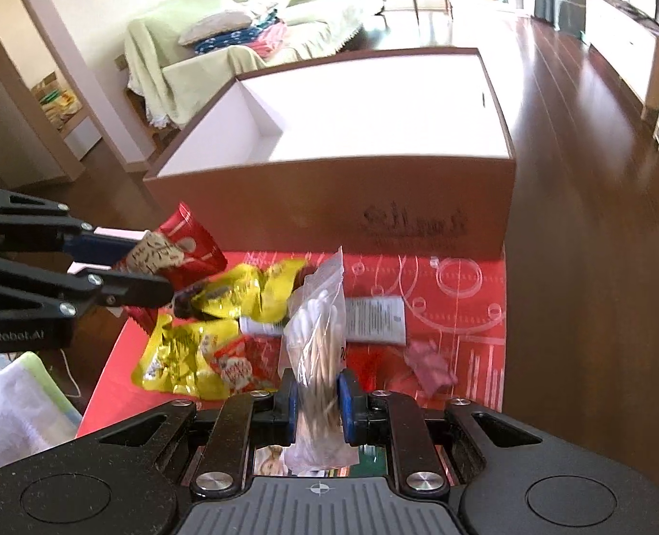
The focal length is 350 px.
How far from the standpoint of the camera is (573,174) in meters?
1.272

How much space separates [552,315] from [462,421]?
43.17 inches

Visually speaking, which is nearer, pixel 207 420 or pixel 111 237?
pixel 207 420

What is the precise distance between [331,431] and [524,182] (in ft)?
4.870

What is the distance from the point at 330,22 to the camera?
6.510ft

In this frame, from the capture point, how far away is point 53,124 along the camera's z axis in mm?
2227

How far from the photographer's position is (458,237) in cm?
29.7

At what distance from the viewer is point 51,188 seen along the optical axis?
2510 mm

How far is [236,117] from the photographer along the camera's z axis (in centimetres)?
47.9

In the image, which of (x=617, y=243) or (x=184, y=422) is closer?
(x=184, y=422)

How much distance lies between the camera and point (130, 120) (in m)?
1.746

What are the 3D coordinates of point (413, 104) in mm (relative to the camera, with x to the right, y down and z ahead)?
(114, -222, 445)

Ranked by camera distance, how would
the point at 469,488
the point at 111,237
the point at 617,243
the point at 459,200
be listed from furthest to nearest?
1. the point at 617,243
2. the point at 459,200
3. the point at 111,237
4. the point at 469,488

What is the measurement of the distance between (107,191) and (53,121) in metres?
1.207

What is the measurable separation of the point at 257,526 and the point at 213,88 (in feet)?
5.841

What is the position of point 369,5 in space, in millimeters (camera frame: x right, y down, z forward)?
(386, -2429, 2653)

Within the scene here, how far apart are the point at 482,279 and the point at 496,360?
78 mm

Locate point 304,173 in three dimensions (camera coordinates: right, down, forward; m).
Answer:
(-0.020, -0.075, 0.279)

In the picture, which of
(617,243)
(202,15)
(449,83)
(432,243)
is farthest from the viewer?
(202,15)

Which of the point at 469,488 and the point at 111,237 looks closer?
the point at 469,488

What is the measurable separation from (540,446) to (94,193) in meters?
2.701

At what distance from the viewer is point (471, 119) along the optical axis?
43.5cm

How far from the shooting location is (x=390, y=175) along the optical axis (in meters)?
0.261
